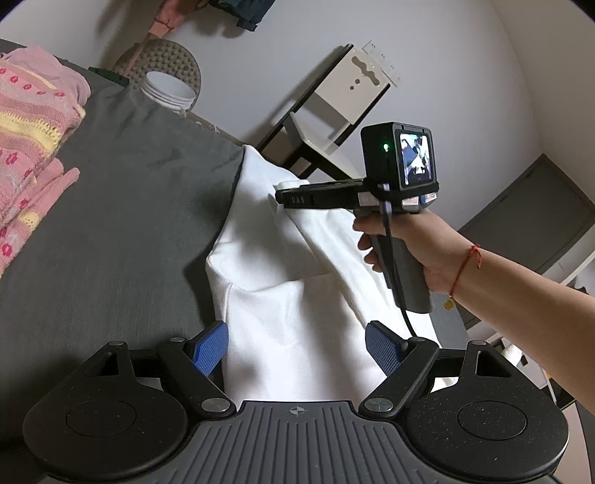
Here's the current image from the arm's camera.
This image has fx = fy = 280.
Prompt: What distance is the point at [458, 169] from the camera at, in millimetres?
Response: roughly 1928 mm

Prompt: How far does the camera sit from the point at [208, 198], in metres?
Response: roughly 0.249 m

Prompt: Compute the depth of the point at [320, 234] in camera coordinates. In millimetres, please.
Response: roughly 361 mm

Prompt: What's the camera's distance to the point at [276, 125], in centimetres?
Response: roughly 139.2 cm

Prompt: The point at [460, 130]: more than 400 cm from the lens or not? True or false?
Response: false

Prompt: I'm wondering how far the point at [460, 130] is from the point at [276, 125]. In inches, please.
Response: roughly 54.2 in

